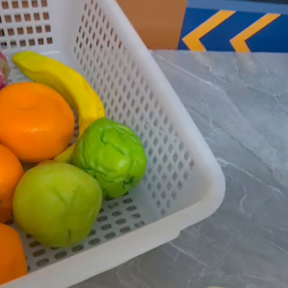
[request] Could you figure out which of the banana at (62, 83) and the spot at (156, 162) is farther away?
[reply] The banana at (62, 83).
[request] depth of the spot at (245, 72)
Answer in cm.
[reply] Roughly 58.3 cm.
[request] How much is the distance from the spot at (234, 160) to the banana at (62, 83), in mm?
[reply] Roughly 217 mm.
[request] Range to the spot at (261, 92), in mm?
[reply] Roughly 558 mm.
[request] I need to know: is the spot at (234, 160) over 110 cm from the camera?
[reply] No.
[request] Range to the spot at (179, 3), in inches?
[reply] Roughly 22.0 in.
